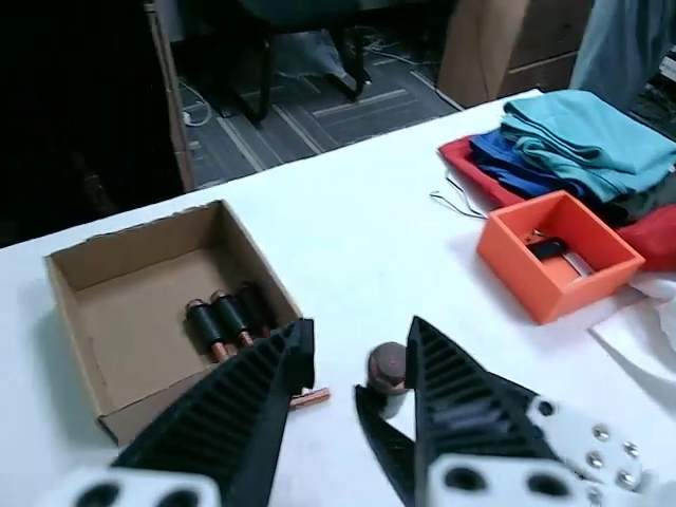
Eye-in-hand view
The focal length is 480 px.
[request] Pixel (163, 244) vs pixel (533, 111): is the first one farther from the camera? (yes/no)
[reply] no
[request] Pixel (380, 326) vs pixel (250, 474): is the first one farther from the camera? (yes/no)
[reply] yes
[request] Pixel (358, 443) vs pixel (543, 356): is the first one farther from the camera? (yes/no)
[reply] no
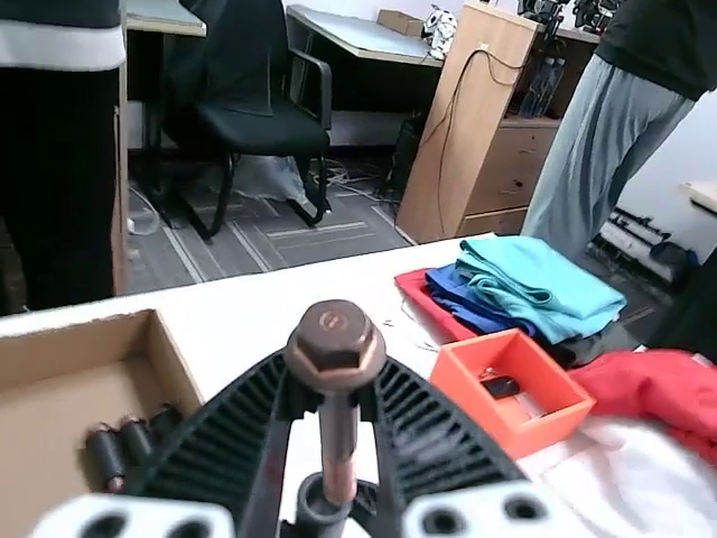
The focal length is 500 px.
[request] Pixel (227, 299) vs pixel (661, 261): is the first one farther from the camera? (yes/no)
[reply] no
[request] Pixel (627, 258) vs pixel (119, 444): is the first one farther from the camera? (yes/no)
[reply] yes
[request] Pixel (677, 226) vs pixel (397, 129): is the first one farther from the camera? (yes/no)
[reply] no
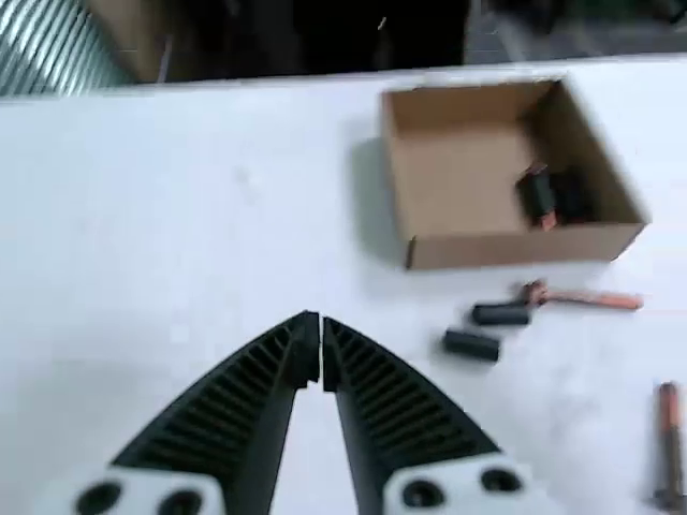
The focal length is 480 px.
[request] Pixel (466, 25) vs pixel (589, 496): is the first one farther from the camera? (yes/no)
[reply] yes
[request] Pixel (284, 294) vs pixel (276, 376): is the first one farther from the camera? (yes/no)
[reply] yes
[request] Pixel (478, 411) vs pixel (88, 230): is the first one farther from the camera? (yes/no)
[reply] no
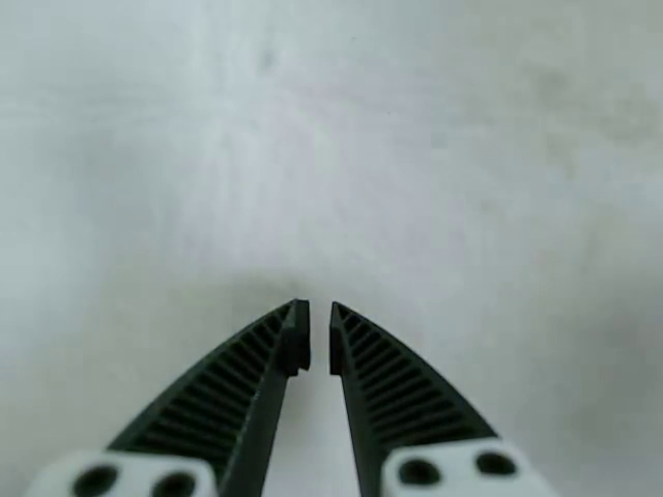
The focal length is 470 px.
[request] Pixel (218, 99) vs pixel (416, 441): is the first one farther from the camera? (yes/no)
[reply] yes
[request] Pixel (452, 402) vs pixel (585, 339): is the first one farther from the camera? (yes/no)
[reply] no
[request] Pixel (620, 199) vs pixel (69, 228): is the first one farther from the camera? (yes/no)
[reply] no
